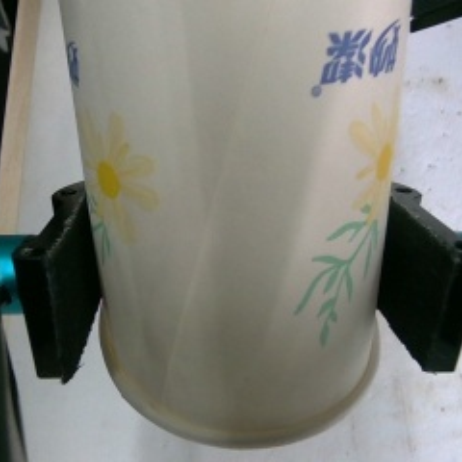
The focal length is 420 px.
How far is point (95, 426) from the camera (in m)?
0.165
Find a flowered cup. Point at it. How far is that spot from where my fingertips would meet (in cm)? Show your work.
Where the fingertips would meet: at (231, 255), depth ≈ 11.2 cm
Flowered cup: at (235, 93), depth ≈ 6.1 cm
Ahead = object depth - fingertip depth = 6.1 - 11.2 = -5.1 cm
Right of the fingertips ≈ -0.3 cm
Down from the fingertips ≈ -2.6 cm
Straight-line distance = √(ahead² + right² + down²) = √((-5.1)² + (-0.3)² + (-2.6)²) = 5.7 cm
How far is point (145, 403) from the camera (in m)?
0.091
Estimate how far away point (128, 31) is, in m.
0.061
